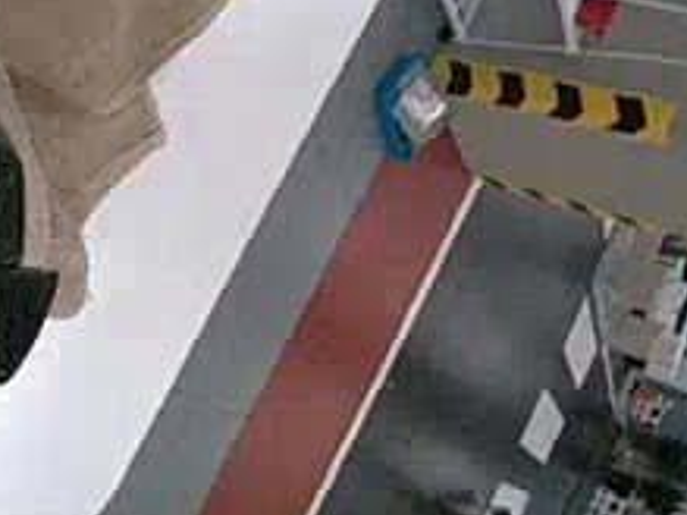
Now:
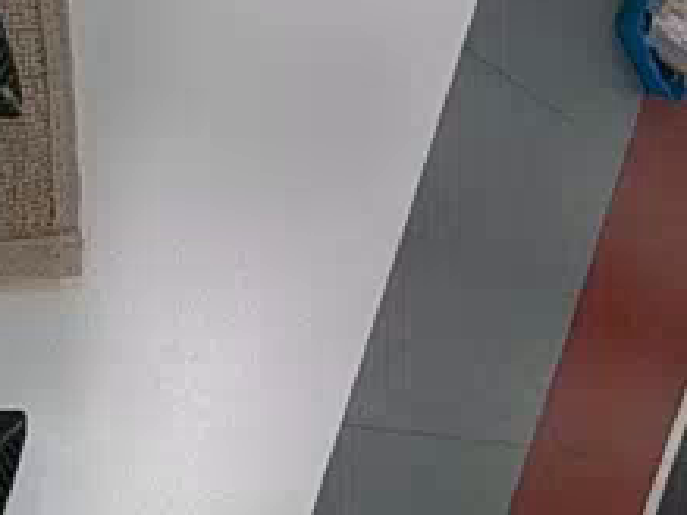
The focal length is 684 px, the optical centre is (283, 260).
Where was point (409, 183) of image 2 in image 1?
[288, 159]
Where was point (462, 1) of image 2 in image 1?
[331, 75]
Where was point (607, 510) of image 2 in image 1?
[293, 480]
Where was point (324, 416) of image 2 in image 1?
[224, 269]
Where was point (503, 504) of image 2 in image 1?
[217, 461]
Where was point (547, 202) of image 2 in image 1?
[300, 217]
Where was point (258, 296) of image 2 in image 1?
[216, 195]
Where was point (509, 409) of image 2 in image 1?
[238, 381]
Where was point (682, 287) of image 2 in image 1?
[380, 308]
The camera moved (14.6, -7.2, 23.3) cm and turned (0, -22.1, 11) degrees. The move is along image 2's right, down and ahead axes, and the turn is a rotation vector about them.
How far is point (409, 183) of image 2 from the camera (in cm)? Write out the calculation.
Match in image 1: (288, 159)
Lens distortion: small
With the camera's turn undone = (288, 159) rotated by (0, 22.1, -11) degrees = (543, 125)
Disparity in x = 543 − 409 = 134 px
Pixels from centre = 543 − 283 = 260 px
Depth = (focal length × move right − pixels from centre × move ahead) ÷ disparity = (684 × 14.6 − 260 × 23.3) ÷ 134 = (9986.4 − 6058) ÷ 134 = 3928.4 ÷ 134 = 29.3 cm
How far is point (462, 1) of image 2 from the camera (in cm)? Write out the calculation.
Match in image 1: (331, 75)
Lens distortion: small
With the camera's turn undone = (331, 75) rotated by (0, 22.1, -11) degrees = (574, 23)
Disparity in x = 574 − 462 = 112 px
Pixels from centre = 574 − 283 = 291 px
Depth = (focal length × move right − pixels from centre × move ahead) ÷ disparity = (684 × 14.6 − 291 × 23.3) ÷ 112 = (9986.4 − 6780.3) ÷ 112 = 3206.1 ÷ 112 = 28.6 cm
